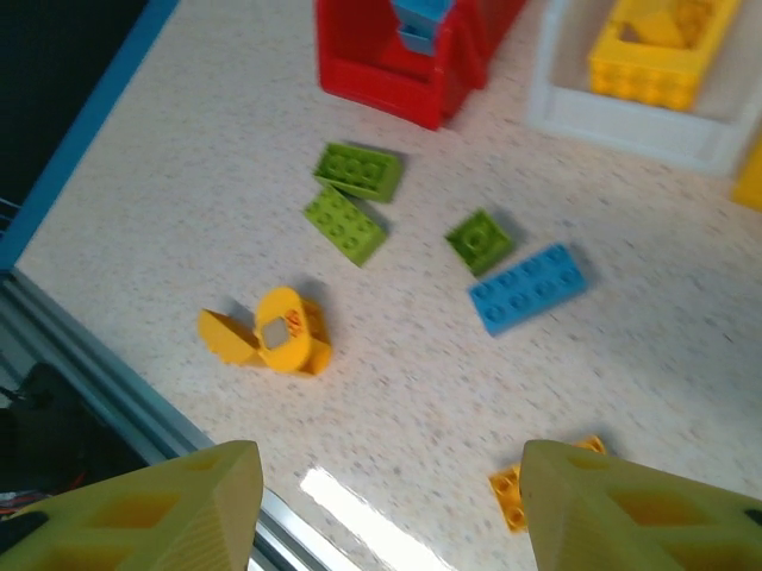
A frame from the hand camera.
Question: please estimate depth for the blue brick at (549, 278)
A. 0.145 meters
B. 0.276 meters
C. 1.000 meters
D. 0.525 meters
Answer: B

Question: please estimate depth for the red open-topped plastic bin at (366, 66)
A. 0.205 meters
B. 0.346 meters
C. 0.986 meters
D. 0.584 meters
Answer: B

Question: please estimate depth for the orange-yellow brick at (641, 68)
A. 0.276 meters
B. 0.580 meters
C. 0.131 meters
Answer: A

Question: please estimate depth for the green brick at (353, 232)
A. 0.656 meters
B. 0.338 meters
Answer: B

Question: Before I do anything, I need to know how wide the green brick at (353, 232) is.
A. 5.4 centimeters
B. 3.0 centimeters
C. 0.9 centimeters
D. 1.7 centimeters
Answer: B

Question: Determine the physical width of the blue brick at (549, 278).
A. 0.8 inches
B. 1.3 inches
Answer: B

